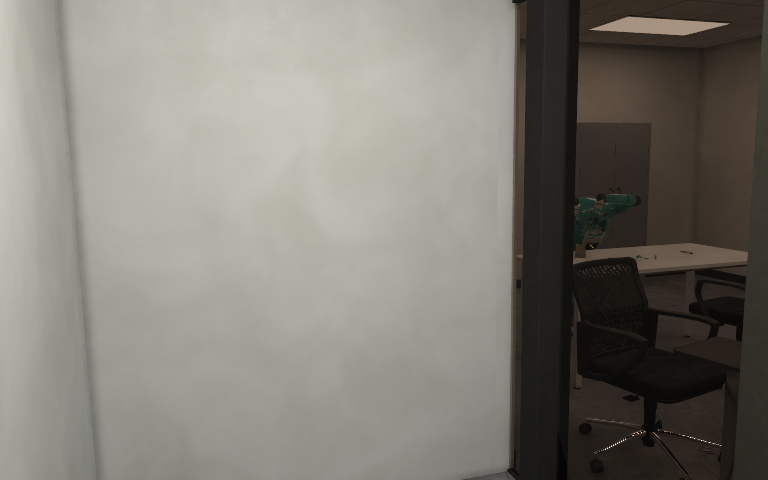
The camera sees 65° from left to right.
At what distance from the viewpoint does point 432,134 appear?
2.523 meters

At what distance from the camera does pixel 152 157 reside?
220.5 centimetres

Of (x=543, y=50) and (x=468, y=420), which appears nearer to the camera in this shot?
(x=543, y=50)

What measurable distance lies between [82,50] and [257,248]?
0.919 metres

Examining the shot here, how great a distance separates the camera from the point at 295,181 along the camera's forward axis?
2374 millimetres

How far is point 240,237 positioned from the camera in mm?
2336

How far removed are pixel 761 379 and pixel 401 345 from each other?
55.45 inches

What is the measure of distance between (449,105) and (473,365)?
3.756ft

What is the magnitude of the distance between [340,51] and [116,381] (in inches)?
59.55

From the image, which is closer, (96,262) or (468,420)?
(96,262)

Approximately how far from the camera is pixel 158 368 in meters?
2.302

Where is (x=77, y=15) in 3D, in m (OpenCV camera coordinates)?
(-1.049, -0.769, 2.078)

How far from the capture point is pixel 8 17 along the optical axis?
1.460m

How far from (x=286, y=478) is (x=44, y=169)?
60.18 inches

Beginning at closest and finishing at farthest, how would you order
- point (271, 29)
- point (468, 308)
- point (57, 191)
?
point (57, 191) < point (271, 29) < point (468, 308)

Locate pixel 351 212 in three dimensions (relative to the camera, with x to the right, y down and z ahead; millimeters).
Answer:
(-132, -111, 2458)

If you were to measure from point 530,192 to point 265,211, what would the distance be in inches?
40.55

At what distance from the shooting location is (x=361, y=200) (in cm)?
246.5

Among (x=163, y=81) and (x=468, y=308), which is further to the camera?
(x=468, y=308)

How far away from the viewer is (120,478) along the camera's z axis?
90.89 inches

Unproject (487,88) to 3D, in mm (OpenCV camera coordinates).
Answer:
(439, -642, 2573)

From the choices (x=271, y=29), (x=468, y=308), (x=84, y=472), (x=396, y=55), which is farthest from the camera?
(x=468, y=308)

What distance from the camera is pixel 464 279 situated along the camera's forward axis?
2.650m
